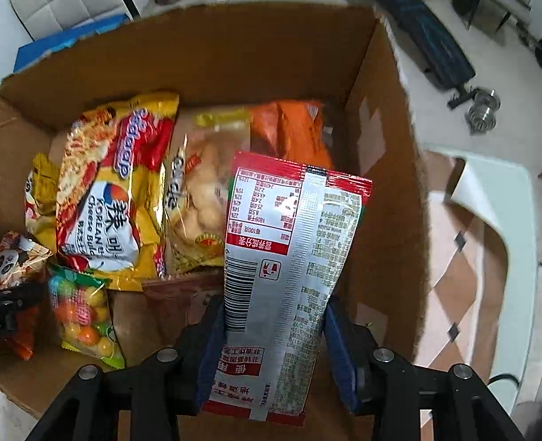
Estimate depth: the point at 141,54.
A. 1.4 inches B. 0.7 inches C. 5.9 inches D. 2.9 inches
C. 5.9 inches
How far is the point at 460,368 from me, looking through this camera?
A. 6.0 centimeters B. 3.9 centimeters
A. 6.0 centimeters
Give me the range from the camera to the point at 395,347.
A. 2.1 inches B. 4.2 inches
B. 4.2 inches
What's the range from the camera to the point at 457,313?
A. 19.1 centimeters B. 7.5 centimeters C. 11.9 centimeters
A. 19.1 centimeters
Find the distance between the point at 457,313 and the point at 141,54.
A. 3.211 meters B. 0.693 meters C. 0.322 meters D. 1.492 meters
C. 0.322 meters
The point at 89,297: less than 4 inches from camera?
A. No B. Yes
A. No
